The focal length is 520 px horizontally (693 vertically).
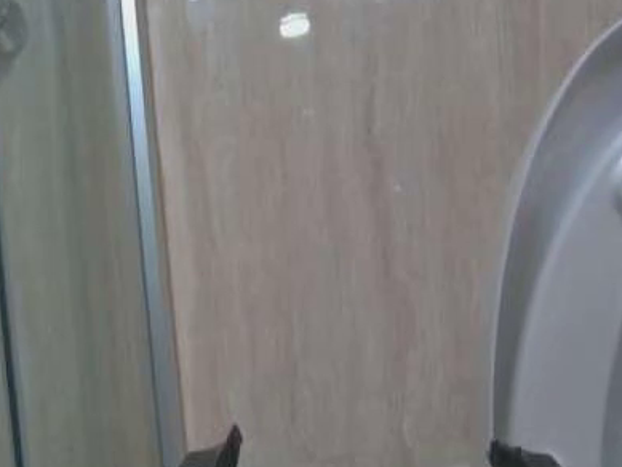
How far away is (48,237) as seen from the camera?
600 millimetres

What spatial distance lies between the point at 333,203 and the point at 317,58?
178 millimetres

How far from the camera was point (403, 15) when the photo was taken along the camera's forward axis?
86.3 cm

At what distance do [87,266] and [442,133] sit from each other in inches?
21.66

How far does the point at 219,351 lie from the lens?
2.789ft

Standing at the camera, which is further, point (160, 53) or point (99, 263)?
point (160, 53)

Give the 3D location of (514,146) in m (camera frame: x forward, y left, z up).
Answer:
(0.841, -0.331, 0.107)

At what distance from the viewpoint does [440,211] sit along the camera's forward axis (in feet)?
2.782

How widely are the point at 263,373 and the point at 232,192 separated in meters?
0.226

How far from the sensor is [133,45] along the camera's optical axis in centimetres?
84.5

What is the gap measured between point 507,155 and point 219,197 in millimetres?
474

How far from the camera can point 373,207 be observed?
85.2 centimetres

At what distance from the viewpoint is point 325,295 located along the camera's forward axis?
33.33 inches

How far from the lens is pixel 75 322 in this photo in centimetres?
64.1

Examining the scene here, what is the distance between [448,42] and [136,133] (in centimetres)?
50.8

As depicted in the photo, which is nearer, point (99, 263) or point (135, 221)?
point (99, 263)

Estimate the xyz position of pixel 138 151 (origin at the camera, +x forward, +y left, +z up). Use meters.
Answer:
(0.840, 0.268, 0.094)

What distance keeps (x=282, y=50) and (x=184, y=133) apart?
0.188 metres

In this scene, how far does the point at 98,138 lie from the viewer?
0.753 metres

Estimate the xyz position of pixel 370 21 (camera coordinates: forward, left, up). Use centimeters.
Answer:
(86.5, -9.6, 25.6)

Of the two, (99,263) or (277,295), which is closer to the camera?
(99,263)
